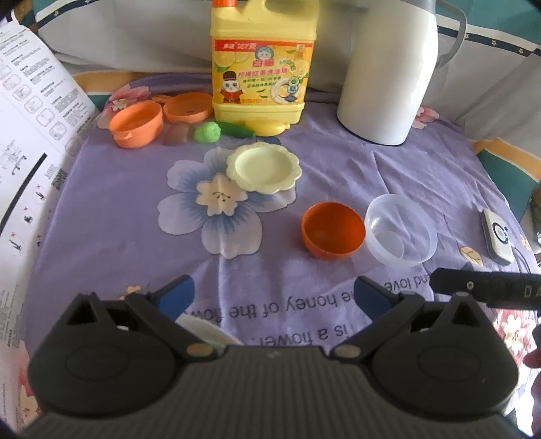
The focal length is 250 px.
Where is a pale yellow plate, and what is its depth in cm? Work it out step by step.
Location: (264, 167)
Edge pixels: (226, 161), (300, 175)
Size in the image = √((300 − 226)² + (175 − 161)²) = 75 px
Real size ≈ 10.1 cm
Depth = focal length × real size ÷ size in the image = 250 × 10.1 ÷ 75 = 33.7 cm
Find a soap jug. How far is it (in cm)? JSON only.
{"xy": [261, 64], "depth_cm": 30.8}
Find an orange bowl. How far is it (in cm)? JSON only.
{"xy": [333, 231], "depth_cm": 26.9}
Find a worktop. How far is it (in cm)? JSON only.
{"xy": [422, 176], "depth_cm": 36.3}
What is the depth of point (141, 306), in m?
0.080
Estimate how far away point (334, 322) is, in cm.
21.9
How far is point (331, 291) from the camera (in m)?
0.238
